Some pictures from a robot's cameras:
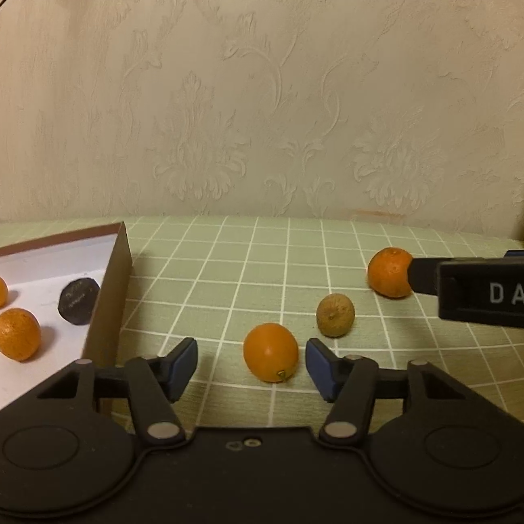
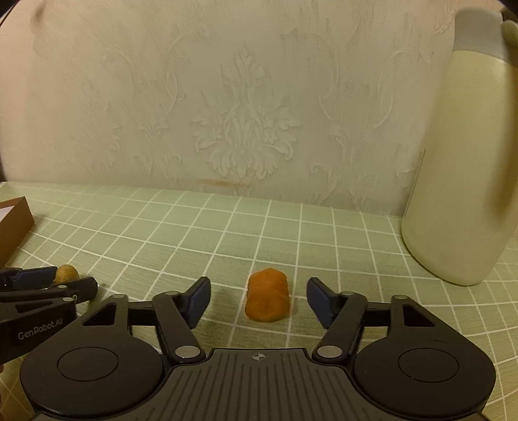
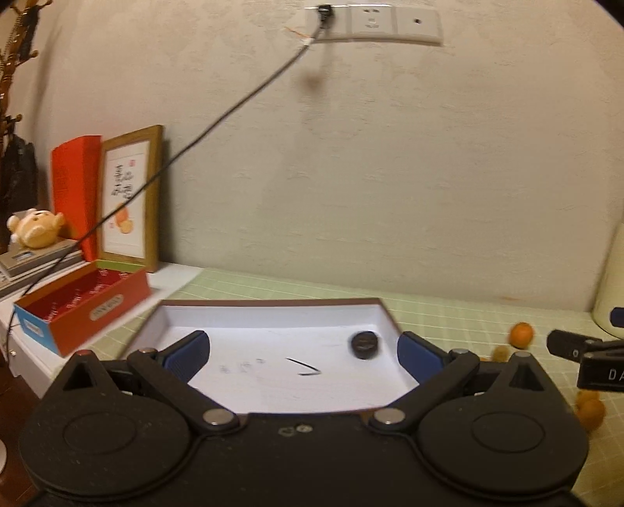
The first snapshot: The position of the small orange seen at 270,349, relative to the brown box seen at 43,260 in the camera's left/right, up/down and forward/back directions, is 22.2 centimeters to the right, 5.3 centimeters down and 9.3 centimeters back.
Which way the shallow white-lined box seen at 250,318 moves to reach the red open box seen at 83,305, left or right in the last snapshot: left.
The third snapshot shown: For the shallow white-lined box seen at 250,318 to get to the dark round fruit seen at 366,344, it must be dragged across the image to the right.
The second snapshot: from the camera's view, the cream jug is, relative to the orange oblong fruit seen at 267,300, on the right.
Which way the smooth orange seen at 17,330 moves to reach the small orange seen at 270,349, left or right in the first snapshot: right.
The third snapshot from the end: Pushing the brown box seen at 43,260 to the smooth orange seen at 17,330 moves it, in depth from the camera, closer
